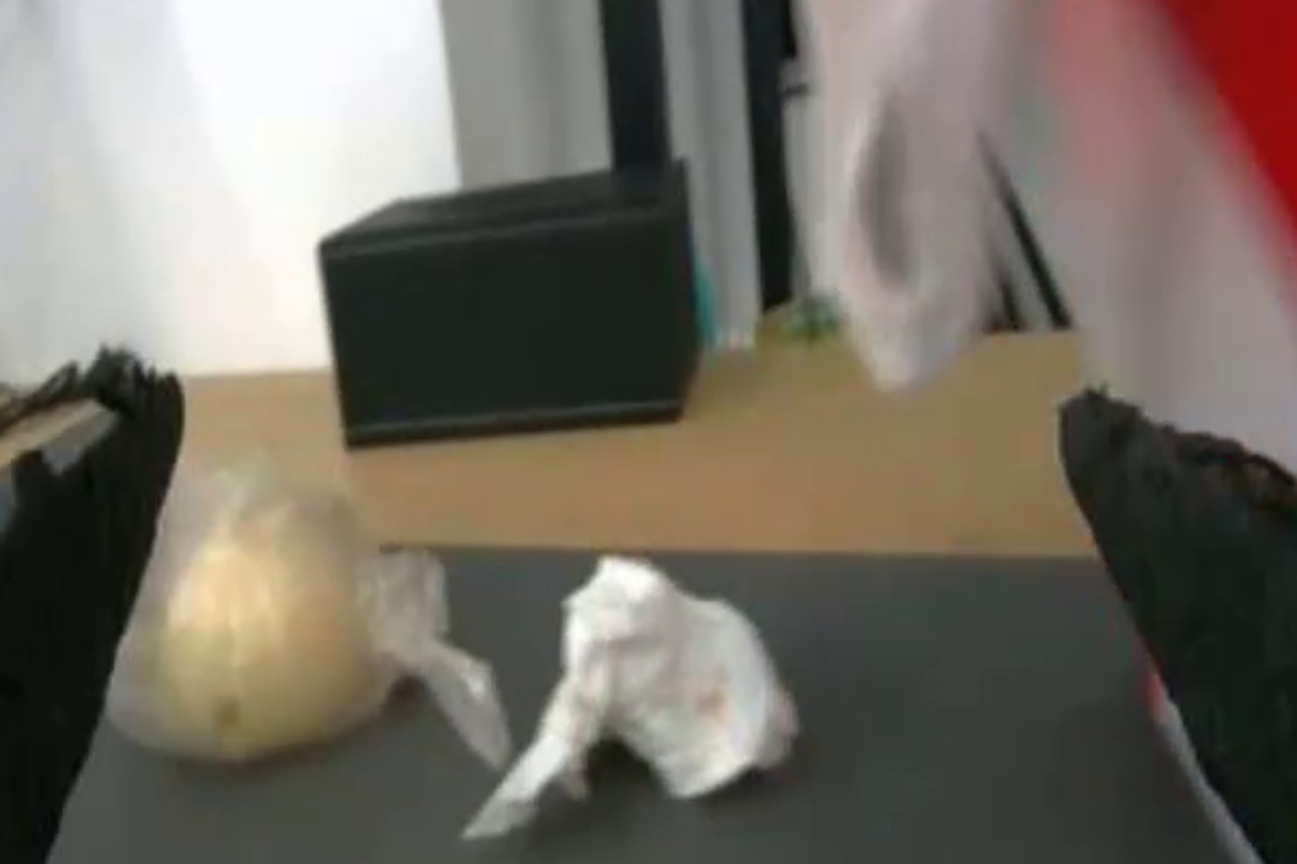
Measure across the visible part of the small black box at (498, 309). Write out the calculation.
Physical size ≈ 20.8 cm
Opposite edges: (331, 327), (695, 289)
Size in the image = √((695 − 331)² + (327 − 289)²) = 366 px
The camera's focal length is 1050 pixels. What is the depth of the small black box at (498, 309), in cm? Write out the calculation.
Depth = focal length × physical size / size in the image = 1050 × 20.8 / 366 = 59.7 cm
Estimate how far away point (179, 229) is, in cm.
84.1
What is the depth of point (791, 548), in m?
0.442
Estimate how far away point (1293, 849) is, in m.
0.091
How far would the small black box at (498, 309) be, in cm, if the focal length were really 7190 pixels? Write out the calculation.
Depth = focal length × physical size / size in the image = 7190 × 20.8 / 366 = 408.6 cm
